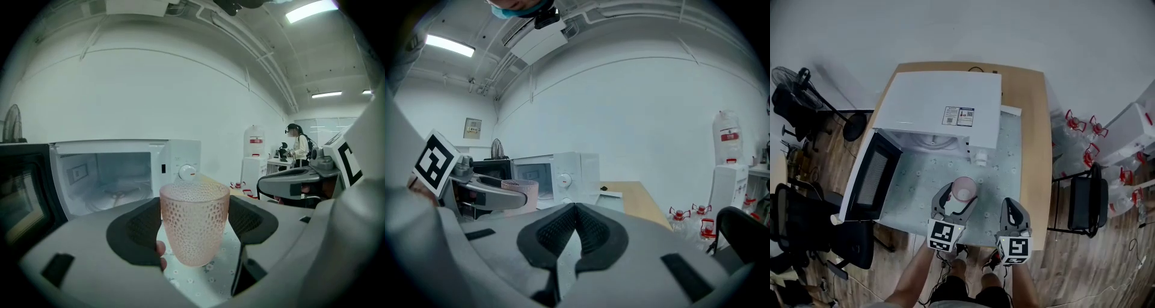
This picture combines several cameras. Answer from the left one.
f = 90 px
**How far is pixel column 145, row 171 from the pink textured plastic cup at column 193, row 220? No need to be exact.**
About 19 centimeters.

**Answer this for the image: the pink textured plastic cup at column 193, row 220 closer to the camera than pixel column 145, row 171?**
yes

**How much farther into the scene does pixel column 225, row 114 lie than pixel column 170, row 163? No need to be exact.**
I'd say 93 centimeters.

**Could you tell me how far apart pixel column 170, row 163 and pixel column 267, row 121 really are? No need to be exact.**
Around 255 centimeters, point to point.

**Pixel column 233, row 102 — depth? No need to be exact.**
Its depth is about 120 centimeters.

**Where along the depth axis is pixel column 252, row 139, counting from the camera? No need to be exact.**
It's 121 centimeters away.

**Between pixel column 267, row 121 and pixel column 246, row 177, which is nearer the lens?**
Closer: pixel column 246, row 177

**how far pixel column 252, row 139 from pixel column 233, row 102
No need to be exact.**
Roughly 63 centimeters.

